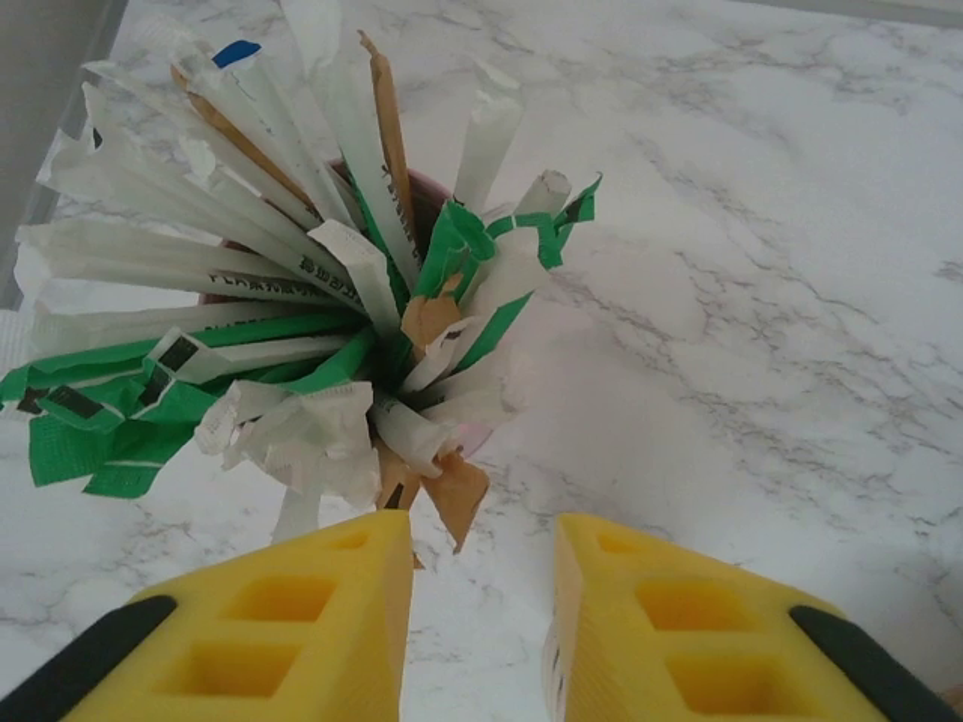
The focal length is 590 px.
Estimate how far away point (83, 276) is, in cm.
14.9
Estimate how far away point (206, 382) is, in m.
0.147
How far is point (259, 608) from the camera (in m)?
0.071
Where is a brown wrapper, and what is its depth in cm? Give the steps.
Pixel: (459, 489)
Edges: (438, 510), (488, 486)
Span in pixels = sqrt((488 - 438)^2 + (510 - 486)^2) = 55 px
Physical span ≈ 1.2 cm
Depth = focal length * physical span / span in pixels = 590 * 1.2 / 55 = 12.9 cm
